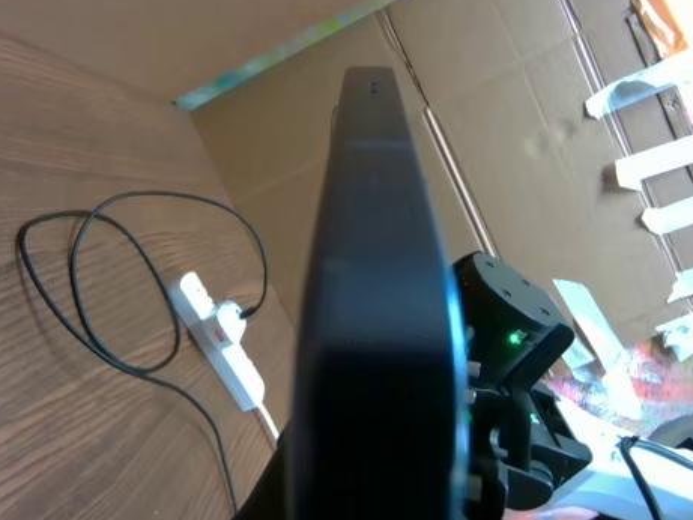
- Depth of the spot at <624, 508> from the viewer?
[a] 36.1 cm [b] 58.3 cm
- a
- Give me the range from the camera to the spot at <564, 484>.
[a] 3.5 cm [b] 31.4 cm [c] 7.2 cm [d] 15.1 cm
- b
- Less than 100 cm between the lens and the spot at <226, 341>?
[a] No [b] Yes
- b
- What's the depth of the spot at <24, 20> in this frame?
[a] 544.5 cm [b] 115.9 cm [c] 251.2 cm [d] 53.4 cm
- d
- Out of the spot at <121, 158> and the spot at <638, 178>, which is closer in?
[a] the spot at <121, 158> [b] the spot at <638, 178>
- a
